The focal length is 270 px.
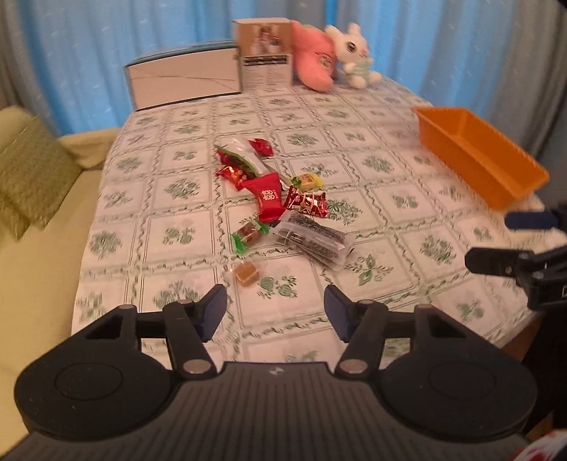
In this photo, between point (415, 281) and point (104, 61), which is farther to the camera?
point (104, 61)

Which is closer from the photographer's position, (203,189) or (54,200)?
(203,189)

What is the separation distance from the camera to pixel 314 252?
0.915ft

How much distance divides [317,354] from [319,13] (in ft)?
2.96

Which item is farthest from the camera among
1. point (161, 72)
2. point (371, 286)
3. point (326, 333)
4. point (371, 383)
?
point (161, 72)

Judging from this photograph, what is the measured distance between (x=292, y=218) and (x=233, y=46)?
18.90 inches

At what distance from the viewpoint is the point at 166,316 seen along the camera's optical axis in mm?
85

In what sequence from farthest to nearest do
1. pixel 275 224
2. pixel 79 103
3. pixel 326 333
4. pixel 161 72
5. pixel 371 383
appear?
pixel 79 103, pixel 161 72, pixel 275 224, pixel 326 333, pixel 371 383

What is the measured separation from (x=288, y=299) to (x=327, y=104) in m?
0.47

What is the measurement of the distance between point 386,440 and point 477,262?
164 mm

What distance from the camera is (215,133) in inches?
18.06

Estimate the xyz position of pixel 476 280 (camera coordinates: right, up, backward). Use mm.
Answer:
(240, -63, -266)

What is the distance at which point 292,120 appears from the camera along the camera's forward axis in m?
0.49

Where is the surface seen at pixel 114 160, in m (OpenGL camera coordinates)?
(-0.307, 0.127, -0.405)

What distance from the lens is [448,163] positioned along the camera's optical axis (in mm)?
417

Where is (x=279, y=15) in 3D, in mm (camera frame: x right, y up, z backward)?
(-7, 715, -681)

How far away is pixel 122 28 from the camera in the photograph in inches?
25.45

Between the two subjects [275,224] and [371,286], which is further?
[275,224]

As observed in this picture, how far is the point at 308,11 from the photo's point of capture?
628mm

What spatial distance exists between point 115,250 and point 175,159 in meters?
0.19

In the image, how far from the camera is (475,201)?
1.182 feet

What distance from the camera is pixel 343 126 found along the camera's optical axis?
0.49m

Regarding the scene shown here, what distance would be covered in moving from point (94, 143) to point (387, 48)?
1236 mm
